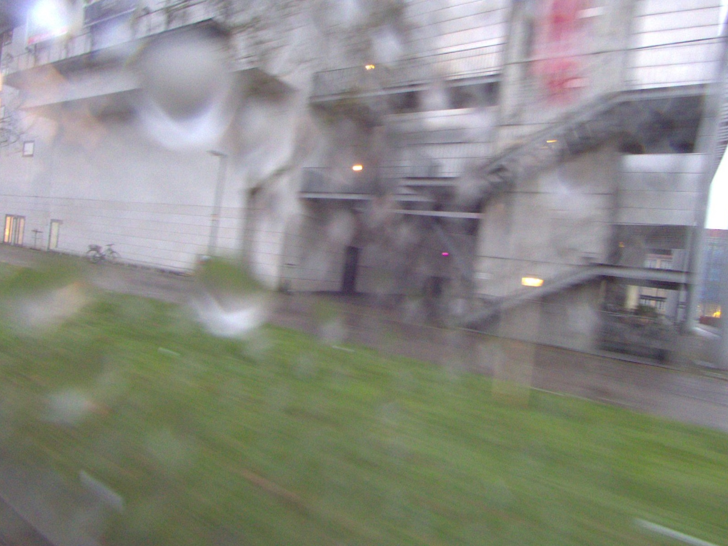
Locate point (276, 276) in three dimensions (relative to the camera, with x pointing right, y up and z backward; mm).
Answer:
(-3757, -142, -19669)

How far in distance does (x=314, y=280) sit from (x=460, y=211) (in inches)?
306

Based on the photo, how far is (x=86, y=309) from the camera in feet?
27.8

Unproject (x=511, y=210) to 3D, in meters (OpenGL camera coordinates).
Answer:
(4.71, 1.91, -14.14)

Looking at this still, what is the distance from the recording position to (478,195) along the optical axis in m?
14.4

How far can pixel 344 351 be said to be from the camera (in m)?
7.36

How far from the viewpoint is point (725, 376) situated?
9.84m

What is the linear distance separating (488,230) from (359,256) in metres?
10.8

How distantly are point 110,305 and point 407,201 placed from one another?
10618mm

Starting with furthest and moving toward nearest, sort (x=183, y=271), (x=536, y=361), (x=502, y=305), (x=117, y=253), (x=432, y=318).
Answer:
(x=117, y=253) → (x=183, y=271) → (x=432, y=318) → (x=502, y=305) → (x=536, y=361)

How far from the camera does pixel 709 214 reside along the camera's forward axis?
78.0ft

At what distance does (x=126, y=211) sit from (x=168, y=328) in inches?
875

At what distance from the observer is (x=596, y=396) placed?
21.6 ft

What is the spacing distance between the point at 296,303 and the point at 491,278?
6.50m

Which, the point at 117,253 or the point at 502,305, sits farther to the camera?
the point at 117,253

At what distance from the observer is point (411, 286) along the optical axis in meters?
29.6

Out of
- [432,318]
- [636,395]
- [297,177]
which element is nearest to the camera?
[636,395]

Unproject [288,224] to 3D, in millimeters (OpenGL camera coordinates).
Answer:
(-3230, 2027, -19744)

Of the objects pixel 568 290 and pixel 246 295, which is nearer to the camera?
pixel 246 295

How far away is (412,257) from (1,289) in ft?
73.3

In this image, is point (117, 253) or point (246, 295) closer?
point (246, 295)

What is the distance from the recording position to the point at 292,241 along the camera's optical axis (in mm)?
20042

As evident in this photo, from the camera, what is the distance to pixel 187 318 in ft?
27.3
